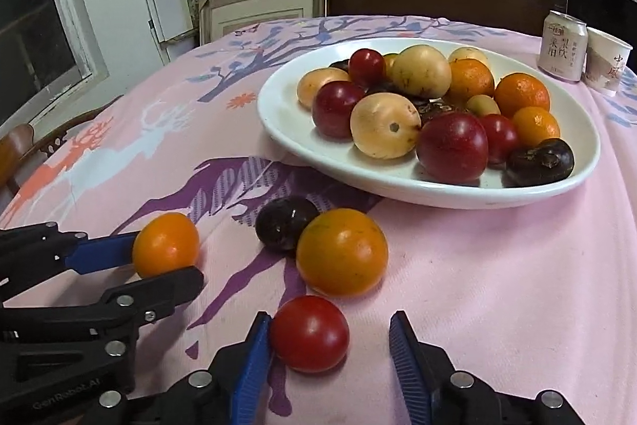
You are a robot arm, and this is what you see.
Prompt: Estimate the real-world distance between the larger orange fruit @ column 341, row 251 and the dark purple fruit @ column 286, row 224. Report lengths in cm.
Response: 3.7 centimetres

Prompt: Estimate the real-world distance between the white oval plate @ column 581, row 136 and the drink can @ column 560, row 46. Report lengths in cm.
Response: 22.2 centimetres

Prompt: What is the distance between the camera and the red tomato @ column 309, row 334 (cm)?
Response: 10.7 centimetres

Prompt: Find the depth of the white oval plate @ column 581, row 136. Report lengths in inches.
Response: 6.5 inches

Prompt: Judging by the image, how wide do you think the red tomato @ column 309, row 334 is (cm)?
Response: 2.9 centimetres

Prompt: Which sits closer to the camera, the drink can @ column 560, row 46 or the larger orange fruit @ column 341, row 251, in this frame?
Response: the larger orange fruit

